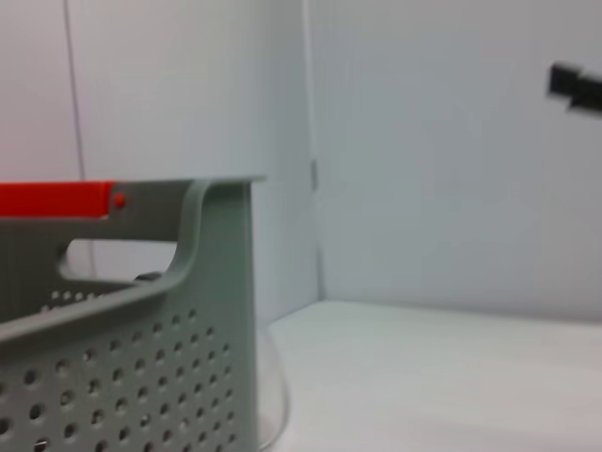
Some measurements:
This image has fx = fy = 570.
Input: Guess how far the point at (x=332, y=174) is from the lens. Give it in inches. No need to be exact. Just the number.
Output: 32
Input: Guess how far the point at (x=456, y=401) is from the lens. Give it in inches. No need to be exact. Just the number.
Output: 18
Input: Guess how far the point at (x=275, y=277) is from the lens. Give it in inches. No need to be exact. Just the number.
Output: 29
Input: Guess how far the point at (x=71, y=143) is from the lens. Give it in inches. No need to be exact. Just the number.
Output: 19
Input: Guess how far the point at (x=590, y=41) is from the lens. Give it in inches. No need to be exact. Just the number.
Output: 26
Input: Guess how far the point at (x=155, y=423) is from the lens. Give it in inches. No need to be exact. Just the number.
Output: 8
